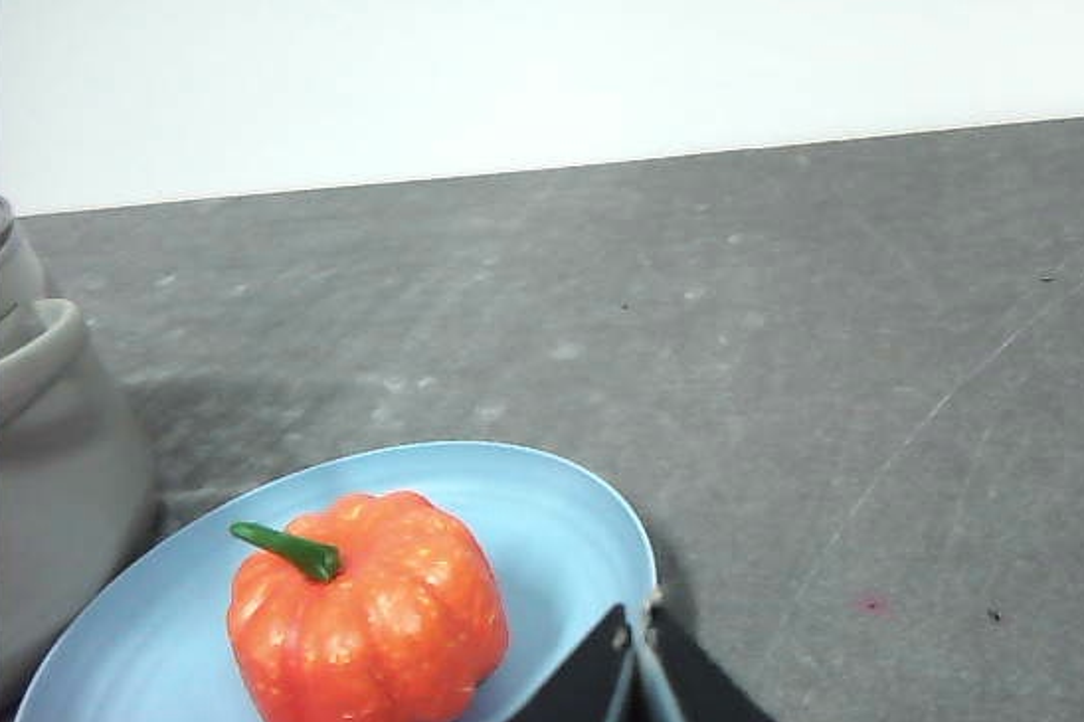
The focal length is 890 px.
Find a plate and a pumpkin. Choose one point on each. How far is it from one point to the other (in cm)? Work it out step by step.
Plate: at (562, 507), depth ~ 34.1 cm
Pumpkin: at (366, 620), depth ~ 24.4 cm
Gap in the image plane ~ 5.2 cm
Depth gap = 34.1 - 24.4 = 9.7 cm
Distance = sqrt(gap in the image plane**2 + depth gap**2) = sqrt(5.2**2 + 9.7**2) = 11.0 cm
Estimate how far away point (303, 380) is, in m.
0.494
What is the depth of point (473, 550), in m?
0.268
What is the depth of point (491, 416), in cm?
43.2
